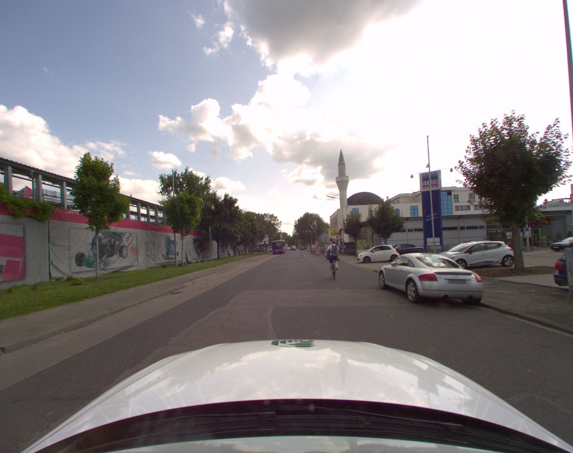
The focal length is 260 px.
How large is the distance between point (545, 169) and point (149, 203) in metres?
27.8

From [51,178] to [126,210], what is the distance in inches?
233

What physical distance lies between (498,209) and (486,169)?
2.22 metres

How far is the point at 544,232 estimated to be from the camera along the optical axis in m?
36.8

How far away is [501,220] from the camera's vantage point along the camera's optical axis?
12629mm

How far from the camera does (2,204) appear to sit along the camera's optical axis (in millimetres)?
11849

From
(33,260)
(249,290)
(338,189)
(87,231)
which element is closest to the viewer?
(249,290)

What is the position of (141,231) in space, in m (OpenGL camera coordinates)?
(-12.30, -0.46, -22.20)

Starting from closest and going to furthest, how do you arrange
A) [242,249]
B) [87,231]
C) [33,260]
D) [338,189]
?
[33,260] → [87,231] → [242,249] → [338,189]

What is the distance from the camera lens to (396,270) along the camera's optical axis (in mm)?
8081

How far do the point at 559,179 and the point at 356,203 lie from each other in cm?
6677

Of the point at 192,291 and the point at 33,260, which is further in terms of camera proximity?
the point at 33,260

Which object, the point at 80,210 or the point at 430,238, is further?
the point at 430,238

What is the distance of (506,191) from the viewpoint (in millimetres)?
11393

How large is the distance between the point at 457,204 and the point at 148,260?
242 feet

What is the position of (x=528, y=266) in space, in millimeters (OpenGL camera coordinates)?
(12544, -2051, -13210)

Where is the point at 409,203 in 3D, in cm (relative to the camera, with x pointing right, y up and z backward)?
(3274, 584, -6921)

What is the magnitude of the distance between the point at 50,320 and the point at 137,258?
15291mm

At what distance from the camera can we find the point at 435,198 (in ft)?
54.3

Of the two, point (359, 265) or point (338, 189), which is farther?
point (338, 189)

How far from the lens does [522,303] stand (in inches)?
244

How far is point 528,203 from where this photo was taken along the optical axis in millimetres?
11527

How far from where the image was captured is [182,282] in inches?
559
